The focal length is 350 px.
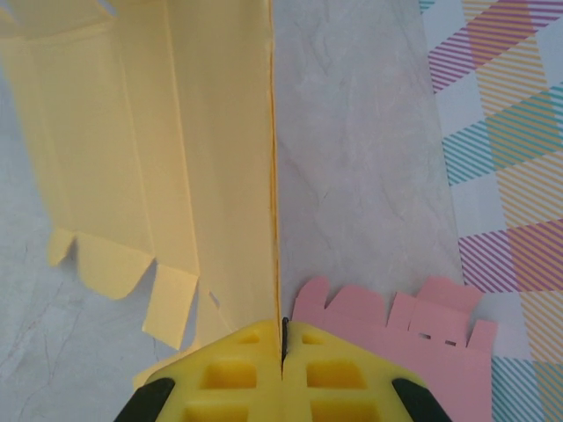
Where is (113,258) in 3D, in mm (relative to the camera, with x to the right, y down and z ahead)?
(-111, 31, 233)

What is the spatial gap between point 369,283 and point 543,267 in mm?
226

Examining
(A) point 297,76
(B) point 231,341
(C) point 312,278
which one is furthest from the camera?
(A) point 297,76

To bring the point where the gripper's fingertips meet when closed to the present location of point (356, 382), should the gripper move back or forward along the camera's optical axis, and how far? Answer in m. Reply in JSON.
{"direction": "back", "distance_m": 0.025}

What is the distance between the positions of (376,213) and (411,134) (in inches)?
6.65

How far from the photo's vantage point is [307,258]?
41.8 cm

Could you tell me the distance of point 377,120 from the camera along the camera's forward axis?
0.533 meters

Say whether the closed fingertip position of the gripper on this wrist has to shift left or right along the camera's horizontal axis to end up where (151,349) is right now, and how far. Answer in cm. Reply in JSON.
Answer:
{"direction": "left", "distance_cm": 11.8}

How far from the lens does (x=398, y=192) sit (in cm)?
51.7

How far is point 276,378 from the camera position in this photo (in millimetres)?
63

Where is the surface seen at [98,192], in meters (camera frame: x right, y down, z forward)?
(-0.113, -0.013, 0.219)

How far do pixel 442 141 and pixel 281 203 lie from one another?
1.149ft

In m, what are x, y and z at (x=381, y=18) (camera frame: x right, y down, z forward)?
(0.182, -0.338, 0.599)

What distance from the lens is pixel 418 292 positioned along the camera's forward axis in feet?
1.599

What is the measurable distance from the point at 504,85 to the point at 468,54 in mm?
95

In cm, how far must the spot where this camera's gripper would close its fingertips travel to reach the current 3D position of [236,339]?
1.9

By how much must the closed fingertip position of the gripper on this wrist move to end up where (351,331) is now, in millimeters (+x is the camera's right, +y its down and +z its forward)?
(89, 109, 326)

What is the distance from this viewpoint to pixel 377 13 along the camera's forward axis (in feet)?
1.963

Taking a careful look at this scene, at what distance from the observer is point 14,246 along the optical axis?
28.9 centimetres

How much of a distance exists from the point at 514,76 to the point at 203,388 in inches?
23.92

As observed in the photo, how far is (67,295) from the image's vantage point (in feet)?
0.979

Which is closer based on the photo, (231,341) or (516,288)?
(231,341)

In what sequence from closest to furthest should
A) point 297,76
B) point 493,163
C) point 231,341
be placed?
1. point 231,341
2. point 297,76
3. point 493,163

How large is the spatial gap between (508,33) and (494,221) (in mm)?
281

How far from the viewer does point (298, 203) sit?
1.414 ft

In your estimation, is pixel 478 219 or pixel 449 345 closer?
pixel 449 345

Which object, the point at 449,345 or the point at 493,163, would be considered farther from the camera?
the point at 493,163
